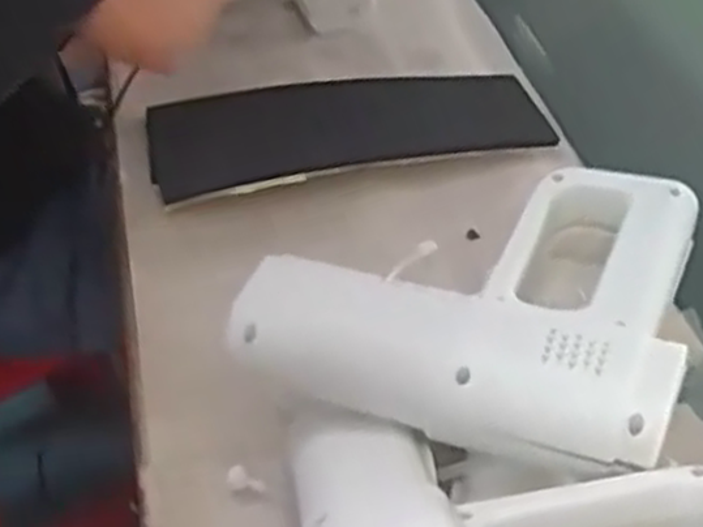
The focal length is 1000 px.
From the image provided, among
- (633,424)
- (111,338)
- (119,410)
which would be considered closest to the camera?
(633,424)

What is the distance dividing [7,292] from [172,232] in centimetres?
24.2

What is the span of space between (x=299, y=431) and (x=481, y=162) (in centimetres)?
32.1

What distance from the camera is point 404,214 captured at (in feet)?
2.36

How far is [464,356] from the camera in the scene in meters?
0.45

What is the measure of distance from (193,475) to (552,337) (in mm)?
215

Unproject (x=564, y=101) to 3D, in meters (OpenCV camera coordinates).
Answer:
(0.393, -0.300, 1.841)

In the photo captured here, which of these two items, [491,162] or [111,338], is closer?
[491,162]

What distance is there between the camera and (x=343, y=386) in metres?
0.48

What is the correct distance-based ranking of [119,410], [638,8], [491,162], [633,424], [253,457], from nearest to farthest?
[633,424] → [253,457] → [491,162] → [119,410] → [638,8]

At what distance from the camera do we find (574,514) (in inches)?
16.53

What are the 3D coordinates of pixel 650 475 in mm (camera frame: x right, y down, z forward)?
(128, 91, 425)

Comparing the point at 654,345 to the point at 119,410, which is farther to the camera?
the point at 119,410

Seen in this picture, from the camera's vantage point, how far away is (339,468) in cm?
45.8

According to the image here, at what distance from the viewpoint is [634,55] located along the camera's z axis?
67.61 inches

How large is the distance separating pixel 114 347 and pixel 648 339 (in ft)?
1.92

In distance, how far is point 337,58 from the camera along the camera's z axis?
2.808 ft

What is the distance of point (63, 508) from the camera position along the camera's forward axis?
1.37 m

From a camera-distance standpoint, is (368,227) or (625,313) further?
(368,227)

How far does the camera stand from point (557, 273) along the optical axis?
0.59 m

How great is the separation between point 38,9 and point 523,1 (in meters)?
1.16

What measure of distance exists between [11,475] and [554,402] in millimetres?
1114

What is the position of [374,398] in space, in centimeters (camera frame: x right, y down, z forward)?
(1.1, 6.5, 48.1)
